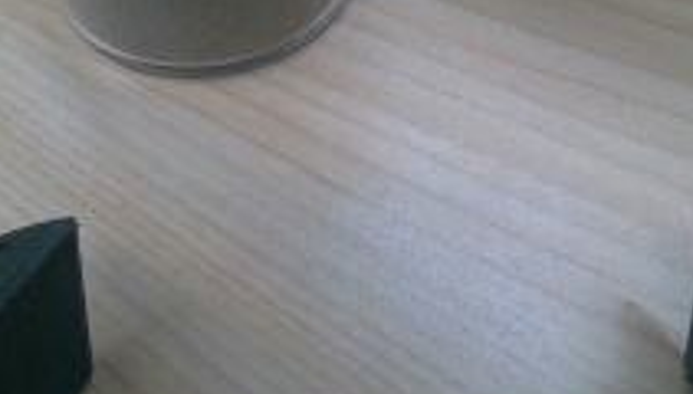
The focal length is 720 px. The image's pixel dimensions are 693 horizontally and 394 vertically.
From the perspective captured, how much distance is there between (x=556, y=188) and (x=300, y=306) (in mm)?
44

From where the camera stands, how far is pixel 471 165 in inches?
4.44

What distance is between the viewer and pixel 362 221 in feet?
0.353

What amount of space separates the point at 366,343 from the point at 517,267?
0.082 feet

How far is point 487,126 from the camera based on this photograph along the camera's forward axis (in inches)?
4.59

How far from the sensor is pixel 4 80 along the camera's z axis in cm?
11.9

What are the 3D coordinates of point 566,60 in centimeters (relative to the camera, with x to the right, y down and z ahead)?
(3.8, -2.3, 12.4)

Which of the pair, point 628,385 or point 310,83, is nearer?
point 628,385

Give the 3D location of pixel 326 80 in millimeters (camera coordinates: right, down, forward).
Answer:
(-3, -20, 120)

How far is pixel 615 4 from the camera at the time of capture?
0.429 ft

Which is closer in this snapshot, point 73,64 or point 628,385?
point 628,385

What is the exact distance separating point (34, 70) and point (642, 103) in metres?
0.102

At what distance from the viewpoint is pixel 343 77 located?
12.1cm

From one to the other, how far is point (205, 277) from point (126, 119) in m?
0.032

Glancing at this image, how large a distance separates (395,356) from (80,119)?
2.49 inches

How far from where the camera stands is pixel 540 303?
0.334 ft

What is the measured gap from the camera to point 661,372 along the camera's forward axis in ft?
0.320

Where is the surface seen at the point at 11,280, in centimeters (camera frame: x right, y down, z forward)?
(-3.2, 0.8, 6.6)

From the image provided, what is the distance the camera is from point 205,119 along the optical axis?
11.6 centimetres

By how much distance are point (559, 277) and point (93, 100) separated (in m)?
0.079
